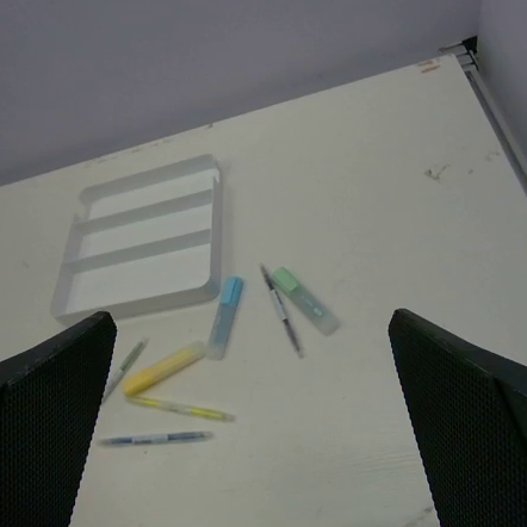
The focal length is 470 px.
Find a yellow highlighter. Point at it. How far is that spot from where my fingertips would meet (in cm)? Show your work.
Where the fingertips would meet: pixel (251, 307), depth ≈ 14.9 cm
Yellow highlighter: pixel (155, 373), depth ≈ 61.2 cm
Forward = object depth - fingertip depth = 61.2 - 14.9 = 46.3 cm
Right of the fingertips ≈ -13.0 cm
Down from the fingertips ≈ 14.3 cm
Straight-line distance = √(forward² + right² + down²) = √(46.3² + (-13.0)² + 14.3²) = 50.2 cm
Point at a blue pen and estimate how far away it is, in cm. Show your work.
Pixel: (231, 287)
Edge pixels: (213, 358), (236, 276)
Span in the image = √((236 - 213)² + (358 - 276)²) = 85 px
True span ≈ 11.4 cm
Distance = focal length × true span / span in the image = 470 × 11.4 / 85 = 63.0 cm
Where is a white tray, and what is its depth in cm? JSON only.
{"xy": [142, 254], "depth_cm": 74.1}
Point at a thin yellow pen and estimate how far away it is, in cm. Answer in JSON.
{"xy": [181, 409], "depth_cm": 57.8}
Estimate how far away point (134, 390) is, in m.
0.61
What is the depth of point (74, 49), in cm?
79.8
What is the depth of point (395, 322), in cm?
14.7
